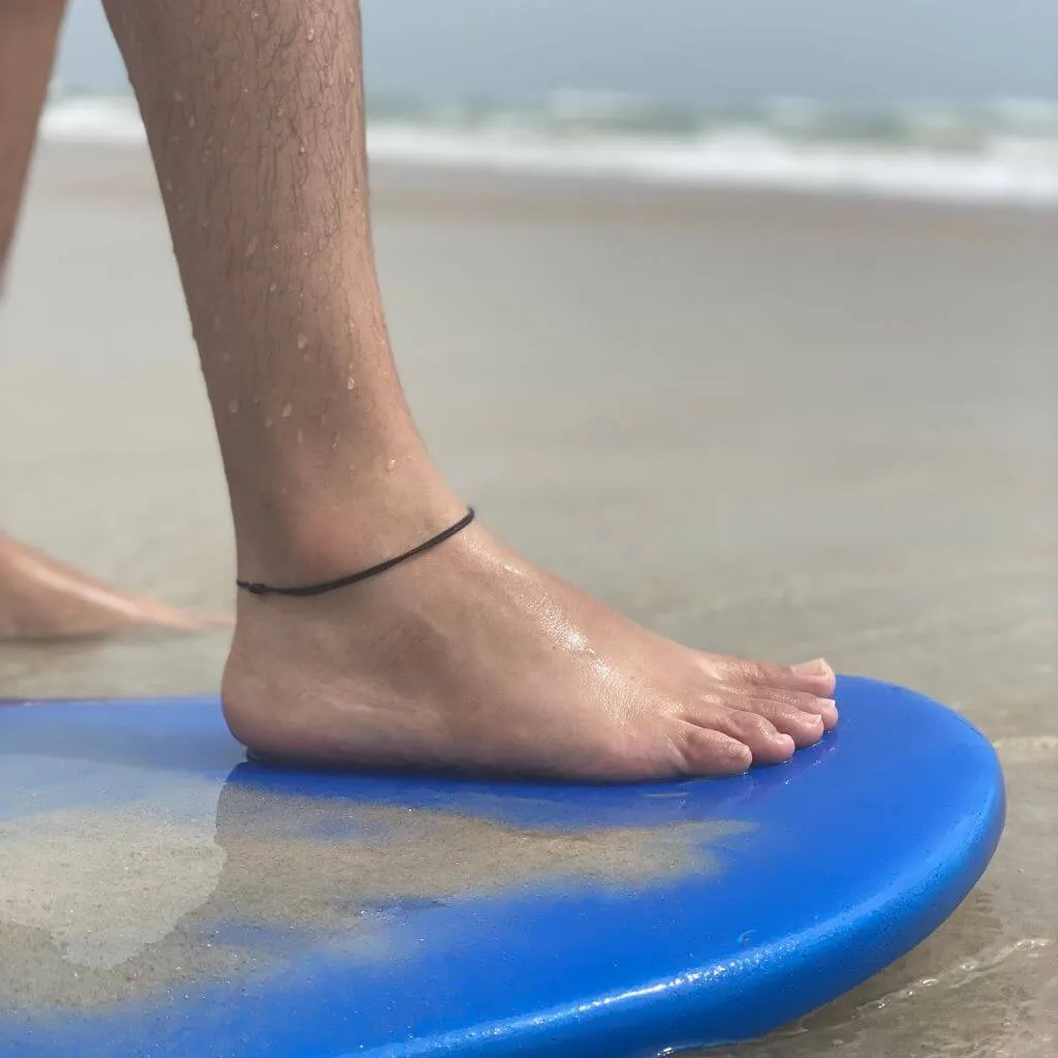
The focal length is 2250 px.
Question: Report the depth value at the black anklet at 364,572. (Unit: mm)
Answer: 935 mm

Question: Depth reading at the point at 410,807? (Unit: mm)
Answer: 891 mm

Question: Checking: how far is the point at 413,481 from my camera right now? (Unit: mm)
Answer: 935 mm

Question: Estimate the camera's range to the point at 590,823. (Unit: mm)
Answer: 870 mm

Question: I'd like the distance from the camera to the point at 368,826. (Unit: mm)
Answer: 871 mm

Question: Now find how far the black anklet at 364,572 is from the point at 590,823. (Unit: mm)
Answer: 148 mm

